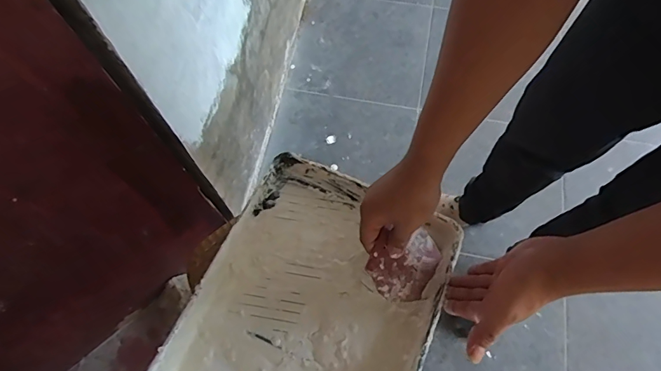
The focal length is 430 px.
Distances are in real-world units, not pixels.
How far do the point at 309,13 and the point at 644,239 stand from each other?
118.0 cm

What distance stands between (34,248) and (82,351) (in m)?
0.433

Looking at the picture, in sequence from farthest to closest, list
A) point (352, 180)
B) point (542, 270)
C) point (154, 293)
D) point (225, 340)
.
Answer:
point (154, 293) > point (352, 180) > point (225, 340) > point (542, 270)

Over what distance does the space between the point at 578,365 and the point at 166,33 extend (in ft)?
3.363

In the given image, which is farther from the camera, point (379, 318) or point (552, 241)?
point (379, 318)

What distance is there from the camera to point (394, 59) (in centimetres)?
126.4

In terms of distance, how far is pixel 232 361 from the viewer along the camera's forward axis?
526 mm

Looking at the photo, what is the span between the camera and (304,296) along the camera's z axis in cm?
55.2

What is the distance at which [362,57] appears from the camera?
1260 mm

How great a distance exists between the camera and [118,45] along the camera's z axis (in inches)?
19.75

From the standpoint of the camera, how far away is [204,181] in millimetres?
812

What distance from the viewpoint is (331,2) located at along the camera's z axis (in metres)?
1.341

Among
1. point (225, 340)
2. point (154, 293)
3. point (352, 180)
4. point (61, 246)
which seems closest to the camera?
point (225, 340)

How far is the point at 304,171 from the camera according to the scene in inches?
23.82

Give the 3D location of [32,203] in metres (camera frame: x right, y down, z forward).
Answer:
(-0.398, 0.024, 0.567)

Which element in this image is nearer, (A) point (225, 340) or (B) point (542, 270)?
(B) point (542, 270)

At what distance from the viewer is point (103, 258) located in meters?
0.762

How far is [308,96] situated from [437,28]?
45.5cm

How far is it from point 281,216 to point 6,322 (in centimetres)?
51.6

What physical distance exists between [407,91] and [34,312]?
0.991 metres

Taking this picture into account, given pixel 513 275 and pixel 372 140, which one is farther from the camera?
pixel 372 140

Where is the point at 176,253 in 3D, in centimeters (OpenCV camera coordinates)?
(-33.5, 14.8, 92.4)

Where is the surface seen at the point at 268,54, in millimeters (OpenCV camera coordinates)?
(-152, -320, 1041)
